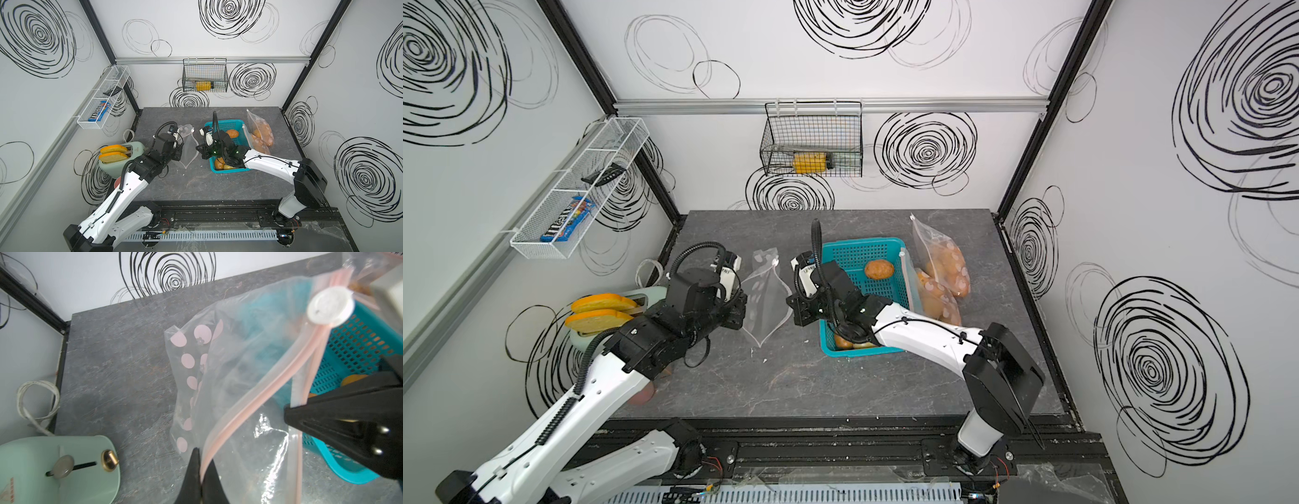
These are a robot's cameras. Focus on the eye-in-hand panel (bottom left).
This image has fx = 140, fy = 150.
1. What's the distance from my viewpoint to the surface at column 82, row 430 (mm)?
340 mm.
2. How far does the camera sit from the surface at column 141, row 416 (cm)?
34.6 cm.
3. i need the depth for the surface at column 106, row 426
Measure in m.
0.341 m.
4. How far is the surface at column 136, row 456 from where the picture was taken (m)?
0.312 m.
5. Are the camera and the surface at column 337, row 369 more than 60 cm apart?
No.
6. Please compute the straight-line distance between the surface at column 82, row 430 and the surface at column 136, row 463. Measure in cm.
16.0 cm.
